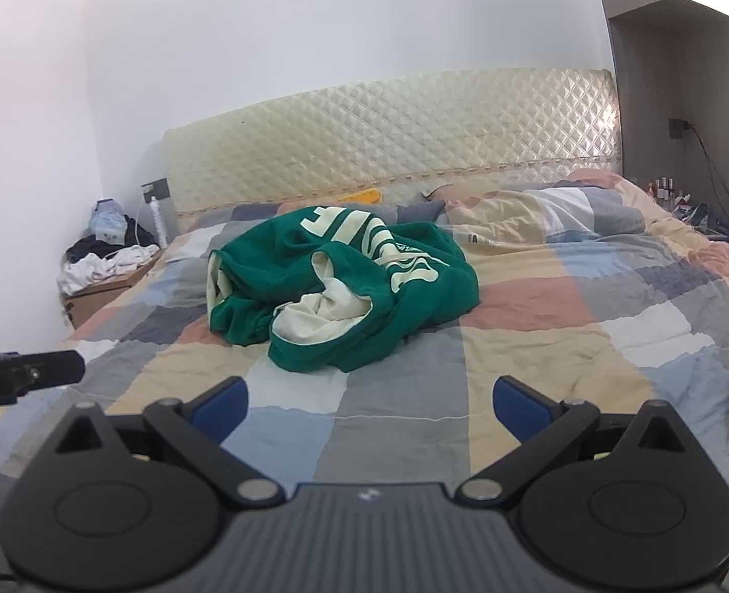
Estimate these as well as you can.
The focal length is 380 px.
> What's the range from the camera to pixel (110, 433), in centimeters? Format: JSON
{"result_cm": 6.5}
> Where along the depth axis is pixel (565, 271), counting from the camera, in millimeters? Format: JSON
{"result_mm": 726}
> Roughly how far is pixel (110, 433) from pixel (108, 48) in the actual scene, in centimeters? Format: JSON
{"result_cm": 197.2}
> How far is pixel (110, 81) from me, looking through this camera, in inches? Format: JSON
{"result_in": 49.4}
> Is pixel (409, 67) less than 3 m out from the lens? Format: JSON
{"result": true}
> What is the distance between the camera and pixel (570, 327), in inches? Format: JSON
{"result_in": 21.4}
